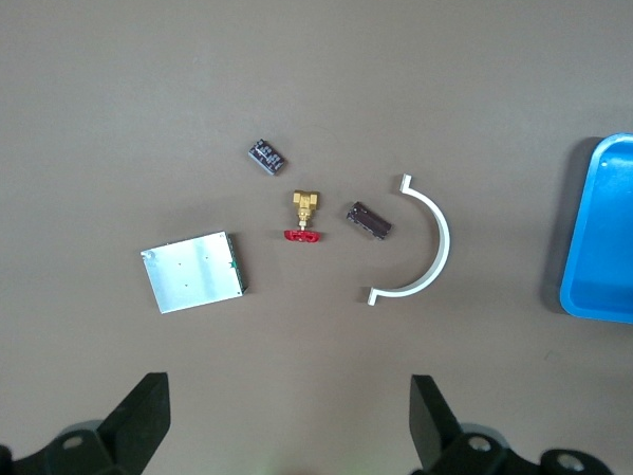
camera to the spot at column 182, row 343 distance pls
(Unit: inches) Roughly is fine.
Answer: 26 inches
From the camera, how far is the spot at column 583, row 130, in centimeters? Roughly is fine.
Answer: 58 centimeters
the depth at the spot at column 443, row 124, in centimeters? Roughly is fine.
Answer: 59 centimeters
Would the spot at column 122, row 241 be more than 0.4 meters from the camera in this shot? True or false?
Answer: true
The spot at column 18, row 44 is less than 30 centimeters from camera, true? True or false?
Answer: false
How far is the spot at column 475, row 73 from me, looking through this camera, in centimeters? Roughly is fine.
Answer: 57 centimeters
